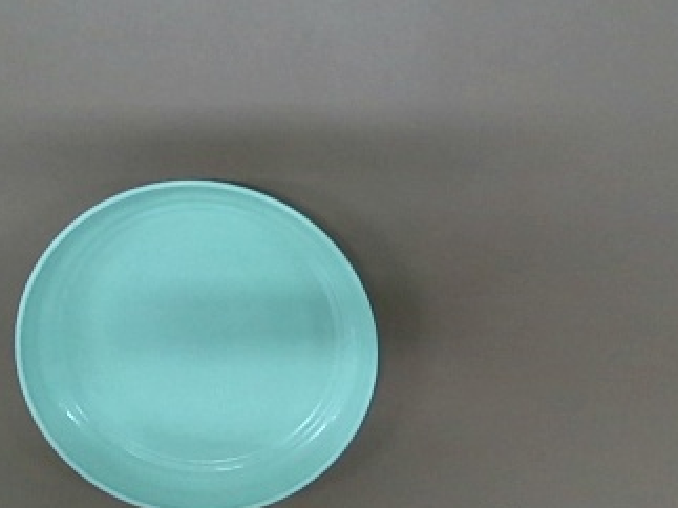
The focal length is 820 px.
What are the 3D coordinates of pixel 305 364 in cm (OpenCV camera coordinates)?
(-2.0, 6.3, 47.0)

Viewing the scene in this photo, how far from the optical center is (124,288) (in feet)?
1.481

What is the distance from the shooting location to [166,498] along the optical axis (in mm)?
472

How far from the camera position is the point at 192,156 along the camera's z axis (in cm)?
43.9

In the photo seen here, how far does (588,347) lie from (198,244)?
0.768 feet

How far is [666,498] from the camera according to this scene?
516 millimetres

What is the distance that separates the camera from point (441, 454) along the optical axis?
49.8cm

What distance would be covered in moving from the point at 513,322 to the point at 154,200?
215 millimetres

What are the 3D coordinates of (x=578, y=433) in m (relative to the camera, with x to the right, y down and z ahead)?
(0.143, 0.108, 0.500)

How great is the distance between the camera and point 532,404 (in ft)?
1.615

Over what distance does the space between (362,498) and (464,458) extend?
67mm

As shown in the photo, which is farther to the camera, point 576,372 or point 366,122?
point 576,372

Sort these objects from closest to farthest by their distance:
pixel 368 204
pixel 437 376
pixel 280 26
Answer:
pixel 280 26
pixel 368 204
pixel 437 376

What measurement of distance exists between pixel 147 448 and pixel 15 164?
180 millimetres

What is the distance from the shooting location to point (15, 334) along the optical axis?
430 mm

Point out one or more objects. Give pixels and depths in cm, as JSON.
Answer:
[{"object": "green plate", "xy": [194, 347], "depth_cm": 46.4}]

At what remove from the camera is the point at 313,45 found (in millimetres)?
426

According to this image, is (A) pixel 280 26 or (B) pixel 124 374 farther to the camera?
(B) pixel 124 374
